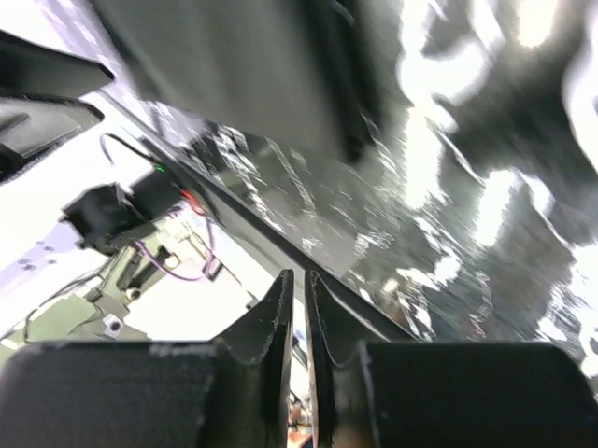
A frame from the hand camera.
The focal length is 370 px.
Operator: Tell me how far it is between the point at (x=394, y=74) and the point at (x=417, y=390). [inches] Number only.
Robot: 3
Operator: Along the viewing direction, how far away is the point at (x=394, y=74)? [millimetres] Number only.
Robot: 100
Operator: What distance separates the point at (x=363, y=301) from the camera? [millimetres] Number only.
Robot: 267
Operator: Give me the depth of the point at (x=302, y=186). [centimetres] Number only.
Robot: 21
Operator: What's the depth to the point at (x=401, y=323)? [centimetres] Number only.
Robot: 23
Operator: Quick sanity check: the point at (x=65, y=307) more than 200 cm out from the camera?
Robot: No
